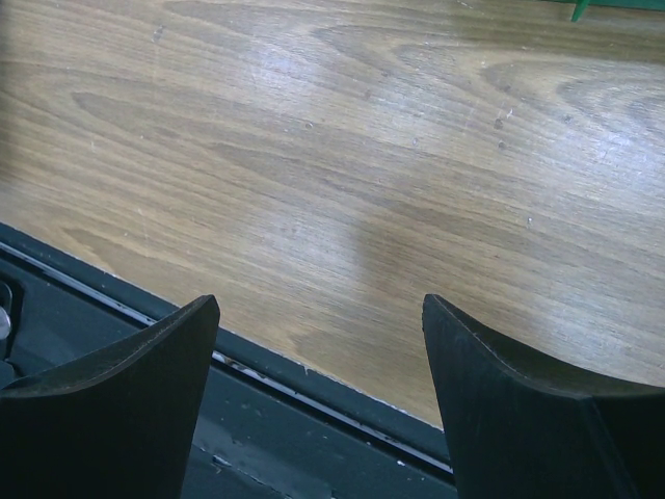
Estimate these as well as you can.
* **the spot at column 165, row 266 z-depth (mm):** 271
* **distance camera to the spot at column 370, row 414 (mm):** 246
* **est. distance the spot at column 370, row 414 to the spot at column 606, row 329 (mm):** 136
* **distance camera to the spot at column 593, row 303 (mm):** 195
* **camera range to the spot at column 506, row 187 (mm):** 200
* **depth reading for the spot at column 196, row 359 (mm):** 126
